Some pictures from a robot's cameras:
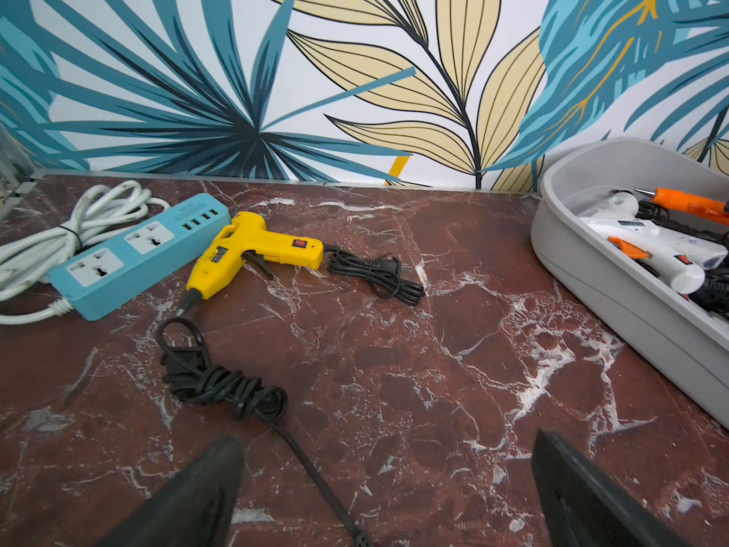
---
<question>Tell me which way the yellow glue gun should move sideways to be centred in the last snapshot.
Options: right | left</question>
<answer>right</answer>
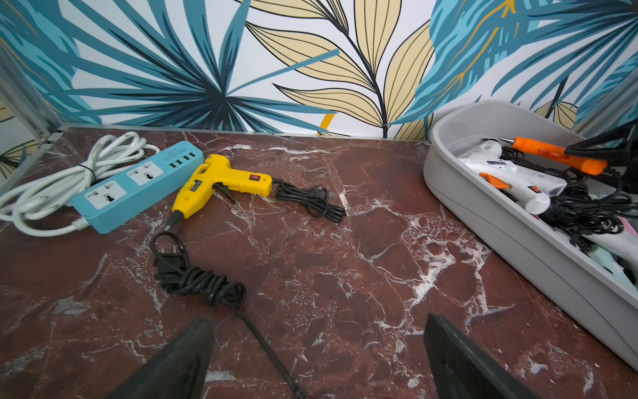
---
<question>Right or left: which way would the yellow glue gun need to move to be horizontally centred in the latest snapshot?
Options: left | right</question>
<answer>right</answer>
